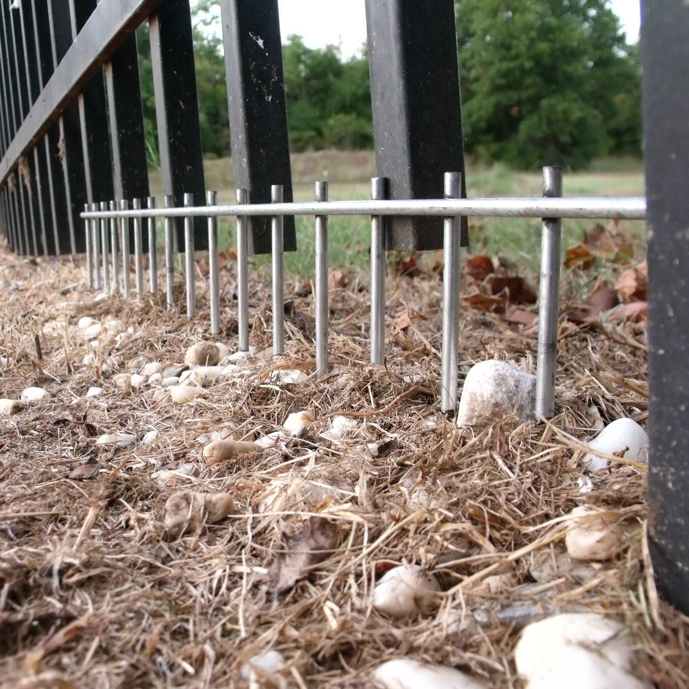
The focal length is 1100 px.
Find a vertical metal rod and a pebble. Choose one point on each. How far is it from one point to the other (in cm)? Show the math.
Vertical metal rod: at (548, 304), depth ≈ 44.7 cm
Pebble: at (496, 394), depth ≈ 45.6 cm
Gap in the image plane ≈ 4.2 cm
Depth gap = 45.6 − 44.7 = 0.9 cm
Total distance = √(gap in the image plane² + depth gap²) = √(4.2² + 0.9²) = 4.3 cm
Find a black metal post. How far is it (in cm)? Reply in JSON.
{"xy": [126, 126], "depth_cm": 93.7}
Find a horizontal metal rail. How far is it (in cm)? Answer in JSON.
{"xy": [412, 208], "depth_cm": 49.3}
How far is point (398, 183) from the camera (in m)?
0.514
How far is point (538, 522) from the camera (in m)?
0.394
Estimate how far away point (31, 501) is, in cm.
42.6
